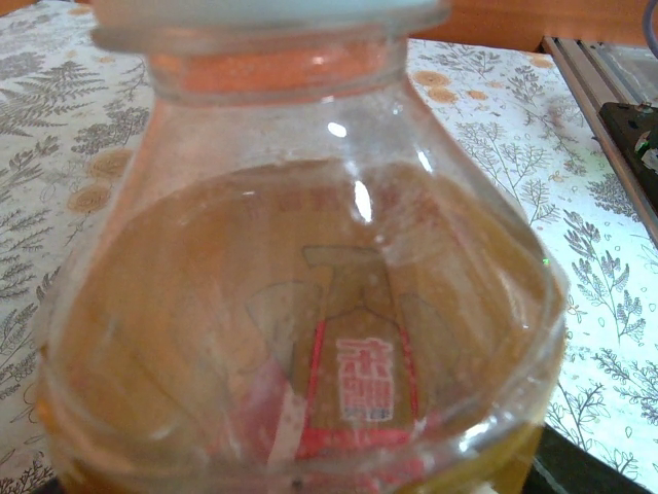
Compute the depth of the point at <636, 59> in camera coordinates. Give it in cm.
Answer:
49.6
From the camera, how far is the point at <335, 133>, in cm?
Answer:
33.7
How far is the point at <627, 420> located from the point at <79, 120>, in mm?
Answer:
432
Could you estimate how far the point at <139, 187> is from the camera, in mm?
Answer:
279
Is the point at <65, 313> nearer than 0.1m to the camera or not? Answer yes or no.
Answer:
no
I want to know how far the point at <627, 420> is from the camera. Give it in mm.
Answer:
181
